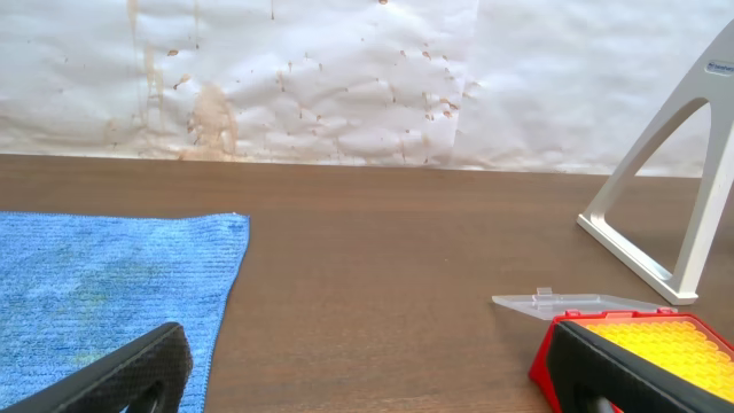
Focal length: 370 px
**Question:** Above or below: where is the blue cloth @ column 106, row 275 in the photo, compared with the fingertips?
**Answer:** Above.

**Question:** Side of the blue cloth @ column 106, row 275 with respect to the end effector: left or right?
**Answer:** Left.

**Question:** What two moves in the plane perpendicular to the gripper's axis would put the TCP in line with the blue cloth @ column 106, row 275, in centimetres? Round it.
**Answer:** 25 centimetres left and 14 centimetres down.

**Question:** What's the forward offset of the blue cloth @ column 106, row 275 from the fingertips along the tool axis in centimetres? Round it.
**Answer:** 19 centimetres.

